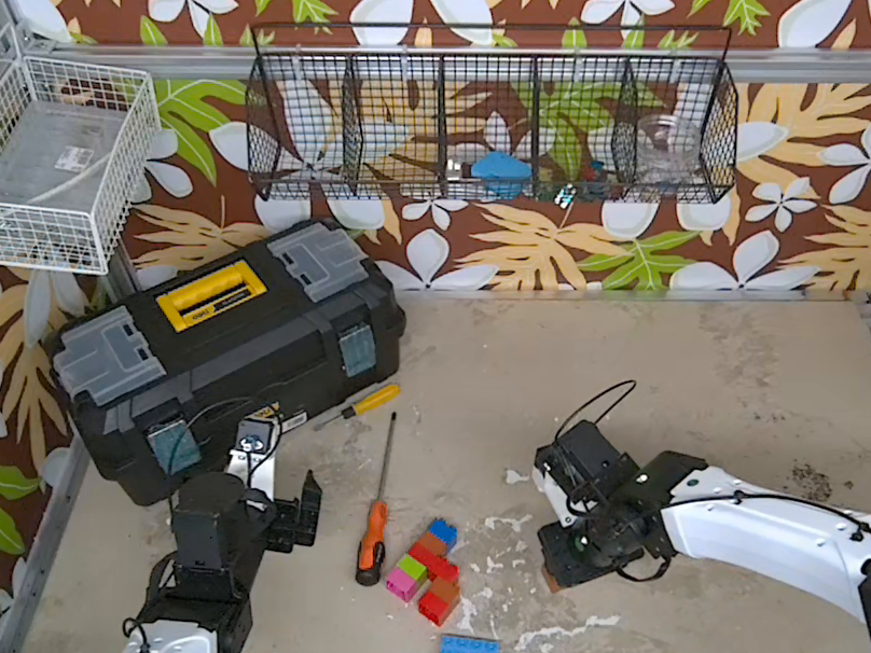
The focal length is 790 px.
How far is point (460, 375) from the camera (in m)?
1.141
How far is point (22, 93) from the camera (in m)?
0.922
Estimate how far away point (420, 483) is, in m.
1.018
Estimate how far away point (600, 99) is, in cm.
97.3
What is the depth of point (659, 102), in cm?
98.4
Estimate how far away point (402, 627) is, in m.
0.906
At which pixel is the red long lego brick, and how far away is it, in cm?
(437, 565), 92.3 cm
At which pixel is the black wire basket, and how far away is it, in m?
(495, 114), 1.018 m
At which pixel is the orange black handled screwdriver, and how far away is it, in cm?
(371, 555), 92.8 cm
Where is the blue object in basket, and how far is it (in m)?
(503, 175), 0.962 m
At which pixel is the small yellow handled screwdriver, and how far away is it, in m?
(367, 404), 1.090 m
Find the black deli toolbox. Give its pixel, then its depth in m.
(183, 374), 0.903 m
